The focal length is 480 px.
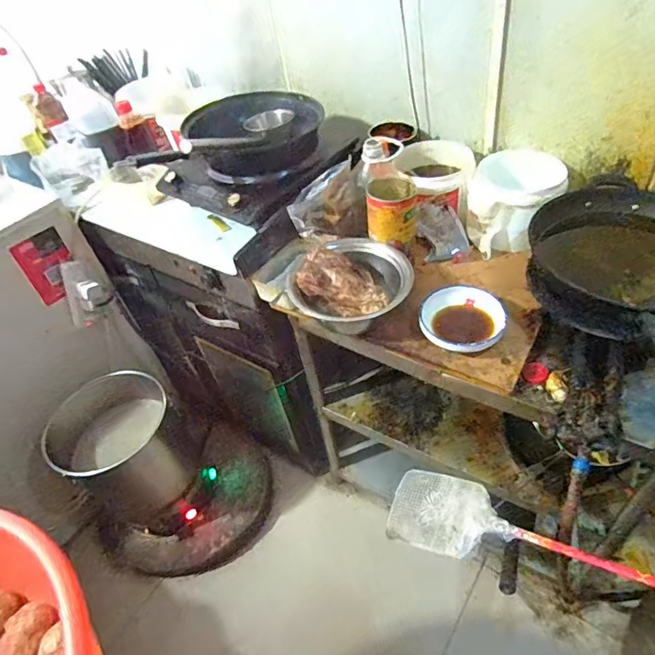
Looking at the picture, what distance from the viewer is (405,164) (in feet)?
3.864

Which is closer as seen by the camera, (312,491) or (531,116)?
(531,116)

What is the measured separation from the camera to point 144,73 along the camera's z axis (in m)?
1.530

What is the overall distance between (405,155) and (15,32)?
5.570 feet

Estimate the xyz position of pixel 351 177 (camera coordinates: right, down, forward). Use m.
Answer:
(0.055, -0.323, 1.045)

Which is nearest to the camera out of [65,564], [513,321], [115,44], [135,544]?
[65,564]

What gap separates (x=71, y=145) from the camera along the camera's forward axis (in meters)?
1.351

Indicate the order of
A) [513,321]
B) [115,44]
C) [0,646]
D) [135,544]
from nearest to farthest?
[0,646] → [513,321] → [135,544] → [115,44]

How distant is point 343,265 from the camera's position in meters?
0.966

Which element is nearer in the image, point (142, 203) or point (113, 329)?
point (142, 203)

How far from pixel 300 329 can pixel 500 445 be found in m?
0.543

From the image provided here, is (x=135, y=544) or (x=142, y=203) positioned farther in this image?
(x=135, y=544)

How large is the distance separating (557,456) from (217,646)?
1.102 m

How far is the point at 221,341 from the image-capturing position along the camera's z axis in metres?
1.302

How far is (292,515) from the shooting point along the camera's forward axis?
1.581 m

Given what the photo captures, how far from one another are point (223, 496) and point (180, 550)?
0.196m

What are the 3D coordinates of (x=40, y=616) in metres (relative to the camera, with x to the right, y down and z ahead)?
(-0.421, 0.429, 0.716)

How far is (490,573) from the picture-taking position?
53.08 inches

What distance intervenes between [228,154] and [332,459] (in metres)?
0.947

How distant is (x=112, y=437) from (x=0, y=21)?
1631mm

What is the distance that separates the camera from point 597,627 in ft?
4.041

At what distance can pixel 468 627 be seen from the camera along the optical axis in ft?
4.305

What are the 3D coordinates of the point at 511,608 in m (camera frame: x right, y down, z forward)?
(0.530, 0.806, 1.304)
